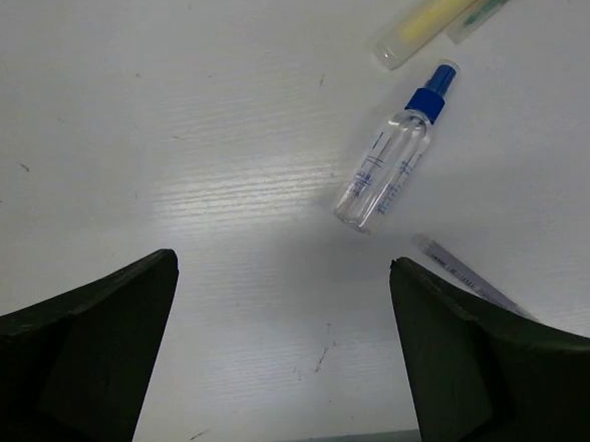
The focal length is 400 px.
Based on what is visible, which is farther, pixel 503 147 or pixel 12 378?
pixel 503 147

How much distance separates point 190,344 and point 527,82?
1.046 ft

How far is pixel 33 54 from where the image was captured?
30.4 centimetres

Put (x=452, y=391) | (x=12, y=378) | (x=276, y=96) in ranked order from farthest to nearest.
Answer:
(x=276, y=96), (x=452, y=391), (x=12, y=378)

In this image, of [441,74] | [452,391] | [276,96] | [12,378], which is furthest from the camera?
[276,96]

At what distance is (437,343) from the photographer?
9.9 cm

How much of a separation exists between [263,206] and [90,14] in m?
0.199

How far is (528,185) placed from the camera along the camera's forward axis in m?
0.284

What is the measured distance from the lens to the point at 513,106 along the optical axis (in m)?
0.282

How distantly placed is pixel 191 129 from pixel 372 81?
0.140 meters

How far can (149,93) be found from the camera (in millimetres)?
299

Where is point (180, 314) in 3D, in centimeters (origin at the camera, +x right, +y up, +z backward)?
(-8.9, -7.2, -30.7)

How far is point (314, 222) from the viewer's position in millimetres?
296

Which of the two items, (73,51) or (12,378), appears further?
(73,51)

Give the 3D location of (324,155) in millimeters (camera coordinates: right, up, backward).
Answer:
(22, 48, -293)

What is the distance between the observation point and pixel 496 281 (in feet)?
0.949

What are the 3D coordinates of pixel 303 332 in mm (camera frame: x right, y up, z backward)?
(7, -85, -301)

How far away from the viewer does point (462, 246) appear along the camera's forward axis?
0.290m

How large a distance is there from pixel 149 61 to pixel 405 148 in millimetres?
203

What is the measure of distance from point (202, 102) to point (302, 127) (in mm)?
78

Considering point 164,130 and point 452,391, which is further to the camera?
point 164,130

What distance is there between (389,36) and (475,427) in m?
0.271

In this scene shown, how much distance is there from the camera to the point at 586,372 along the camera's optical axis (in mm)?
49
